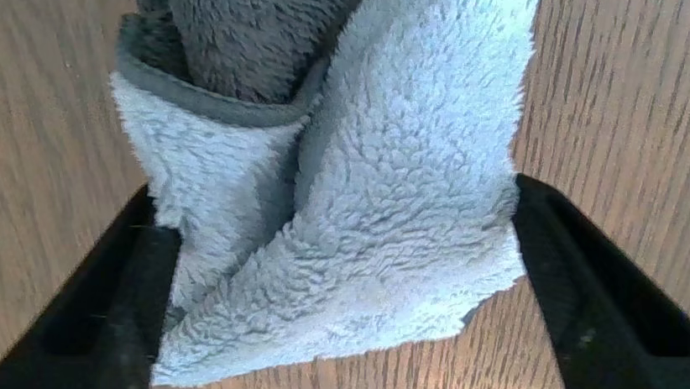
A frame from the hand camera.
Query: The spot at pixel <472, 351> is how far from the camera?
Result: Roughly 248 mm
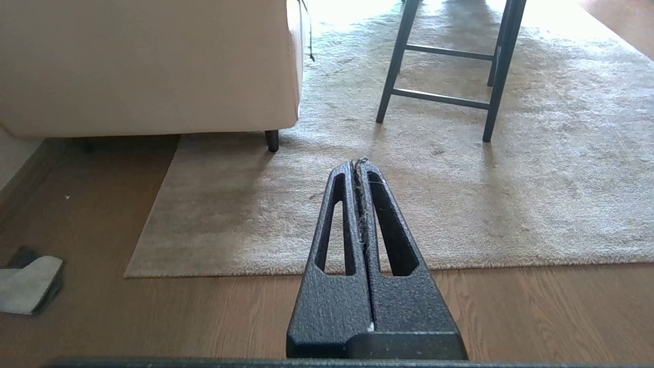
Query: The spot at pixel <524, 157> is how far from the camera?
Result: Roughly 1044 mm
